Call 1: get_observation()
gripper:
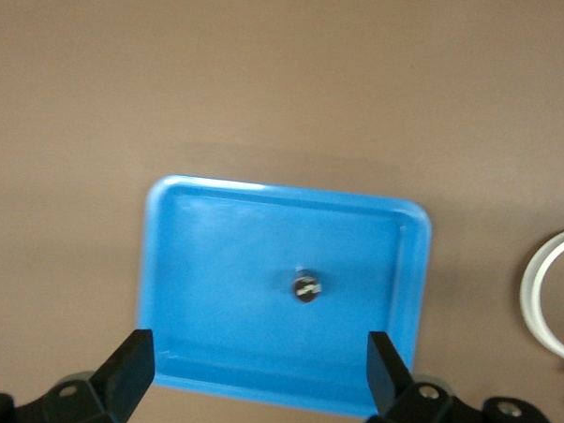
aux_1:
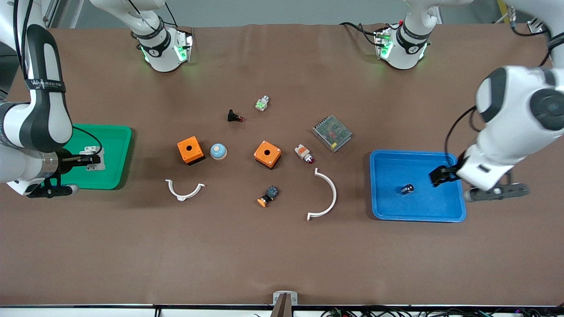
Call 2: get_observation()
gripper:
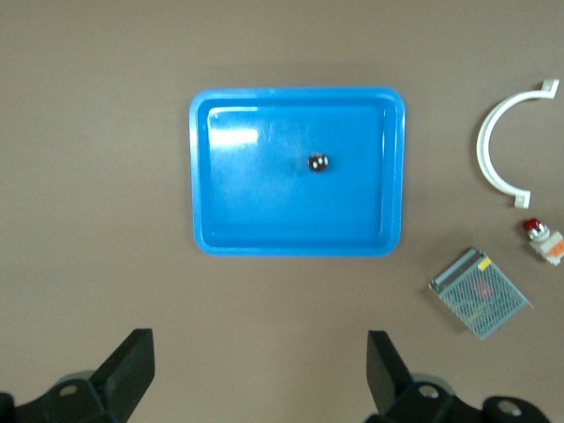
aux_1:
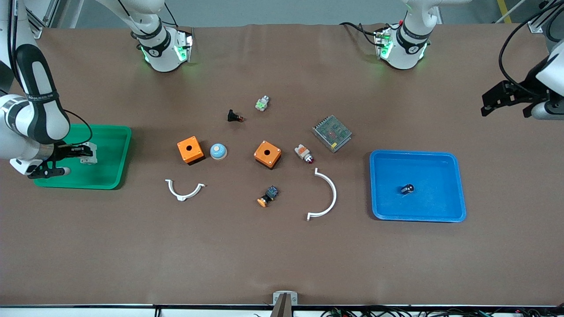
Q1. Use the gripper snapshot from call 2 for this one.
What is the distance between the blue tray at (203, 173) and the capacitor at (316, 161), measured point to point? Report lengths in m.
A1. roughly 0.187 m

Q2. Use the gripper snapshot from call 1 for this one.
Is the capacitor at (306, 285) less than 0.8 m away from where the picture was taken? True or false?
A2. true

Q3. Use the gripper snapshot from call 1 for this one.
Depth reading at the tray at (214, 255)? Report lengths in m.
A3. It's about 0.462 m away.

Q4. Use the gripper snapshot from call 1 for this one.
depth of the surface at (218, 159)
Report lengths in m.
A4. The depth is 0.453 m.

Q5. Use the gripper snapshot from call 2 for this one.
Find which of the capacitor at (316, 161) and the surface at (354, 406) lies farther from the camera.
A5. The surface at (354, 406), by depth.

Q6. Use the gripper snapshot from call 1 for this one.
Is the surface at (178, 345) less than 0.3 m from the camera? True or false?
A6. false

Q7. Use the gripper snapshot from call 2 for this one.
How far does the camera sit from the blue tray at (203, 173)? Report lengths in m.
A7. It's 0.595 m away.

